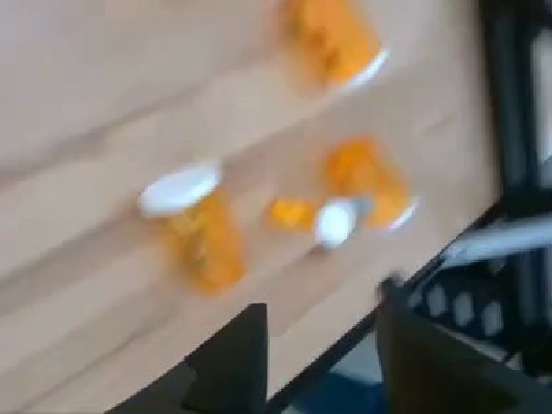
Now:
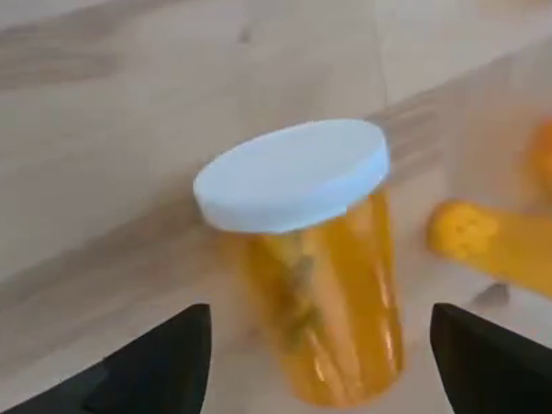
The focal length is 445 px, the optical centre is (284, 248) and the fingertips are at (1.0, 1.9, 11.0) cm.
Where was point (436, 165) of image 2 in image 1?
[265, 179]
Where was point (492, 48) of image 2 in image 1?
[288, 119]
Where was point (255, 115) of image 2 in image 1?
[165, 166]
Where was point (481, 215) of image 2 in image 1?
[292, 202]
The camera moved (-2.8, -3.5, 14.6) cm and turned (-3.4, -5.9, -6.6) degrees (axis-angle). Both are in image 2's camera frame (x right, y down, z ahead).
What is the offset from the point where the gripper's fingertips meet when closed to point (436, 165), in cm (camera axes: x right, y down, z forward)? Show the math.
Same point in image 1: (265, 179)
Lens distortion: small
Corrected for the turn = (265, 179) rotated by (3.4, 5.9, 6.6) degrees = (321, 152)
Disparity in x = 321 - 436 = -115 px
Pixels from centre = 321 - 284 = 37 px
Depth = (focal length * move right - pixels from centre * move ahead) / disparity = (445 * (-2.8) - 37 * 14.6) / (-115) = (-1246 - 540.2) / (-115) = -1786.2 / (-115) = 15.5 cm
Right of the camera = (x - centre x) * depth / focal length = (436 - 284) * 15.5 / 445 = 5.3 cm
Down from the camera = (y - centre y) * depth / focal length = (165 - 248) * 15.5 / 445 = -2.9 cm
From the fingertips = (right, down, depth) - fingertips = (5.3, -2.9, 15.5) - (1.0, 1.9, 11.0) = (4.3, -4.8, 4.5) cm
Between the fingers? no
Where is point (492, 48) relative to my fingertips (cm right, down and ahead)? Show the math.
Same point in image 1: (288, 119)
Lens distortion: small
Corrected for the turn = (288, 119) rotated by (3.4, 5.9, 6.6) degrees = (351, 93)
Disparity in x = 351 - 492 = -141 px
Pixels from centre = 351 - 284 = 67 px
Depth = (focal length * move right - pixels from centre * move ahead) / disparity = (445 * (-2.8) - 67 * 14.6) / (-141) = (-1246 - 978.2) / (-141) = -2224.2 / (-141) = 15.8 cm
Right of the camera: about 7.5 cm
Down from the camera: about -7.2 cm
From the fingertips = (right, down, depth) - fingertips = (7.5, -7.2, 15.8) - (1.0, 1.9, 11.0) = (6.5, -9.1, 4.8) cm
Between the fingers? no
